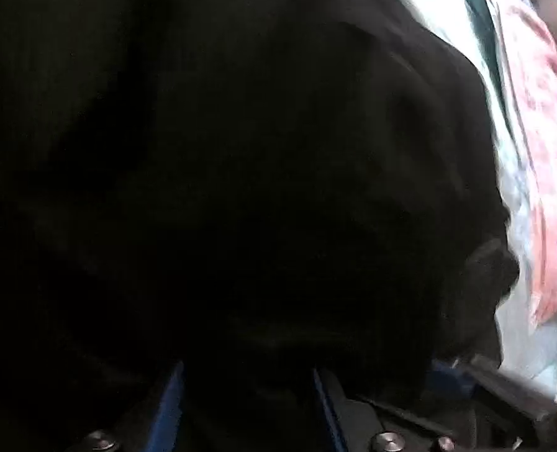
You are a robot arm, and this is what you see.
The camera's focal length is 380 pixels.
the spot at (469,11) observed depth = 74.4 centimetres
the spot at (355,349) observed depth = 10.8 centimetres
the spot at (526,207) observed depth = 63.7 centimetres
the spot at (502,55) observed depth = 68.9 centimetres
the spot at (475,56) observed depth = 71.1 centimetres
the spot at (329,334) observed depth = 10.8 centimetres
